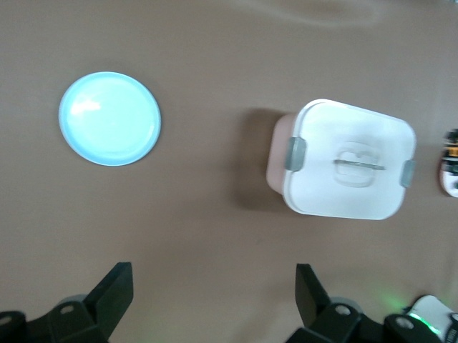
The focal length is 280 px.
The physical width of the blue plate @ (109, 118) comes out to 19 centimeters.
